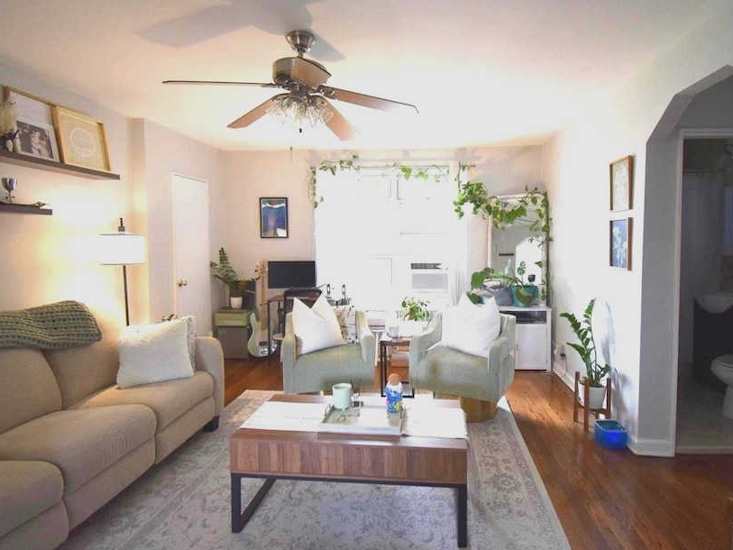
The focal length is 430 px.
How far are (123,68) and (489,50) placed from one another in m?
2.22

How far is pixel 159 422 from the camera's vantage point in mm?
2645

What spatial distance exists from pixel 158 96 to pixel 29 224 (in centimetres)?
124

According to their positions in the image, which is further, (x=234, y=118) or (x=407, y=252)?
(x=407, y=252)

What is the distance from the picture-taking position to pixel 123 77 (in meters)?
2.88

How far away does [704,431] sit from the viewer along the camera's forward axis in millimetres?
2929

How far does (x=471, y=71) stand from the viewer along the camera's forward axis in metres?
2.65

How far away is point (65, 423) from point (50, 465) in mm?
380

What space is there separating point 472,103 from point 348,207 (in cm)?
223

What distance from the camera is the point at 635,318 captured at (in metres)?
2.68

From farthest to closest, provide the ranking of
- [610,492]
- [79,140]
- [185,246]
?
[185,246], [79,140], [610,492]

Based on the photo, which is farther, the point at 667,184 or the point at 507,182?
the point at 507,182

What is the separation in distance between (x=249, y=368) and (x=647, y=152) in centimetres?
417

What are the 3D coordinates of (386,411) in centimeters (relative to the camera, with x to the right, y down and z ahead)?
(12, 77, 244)

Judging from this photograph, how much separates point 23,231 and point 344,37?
2.36m

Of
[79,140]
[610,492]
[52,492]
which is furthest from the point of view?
[79,140]

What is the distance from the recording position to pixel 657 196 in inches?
100

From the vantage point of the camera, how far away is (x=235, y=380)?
14.5ft

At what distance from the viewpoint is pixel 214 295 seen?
17.0 ft

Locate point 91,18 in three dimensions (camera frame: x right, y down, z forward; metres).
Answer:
(-1.31, -1.23, 2.12)

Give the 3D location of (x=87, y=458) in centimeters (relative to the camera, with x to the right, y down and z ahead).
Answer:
(-131, 86, 214)

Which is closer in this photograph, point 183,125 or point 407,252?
point 183,125

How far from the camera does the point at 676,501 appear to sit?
2.23 m
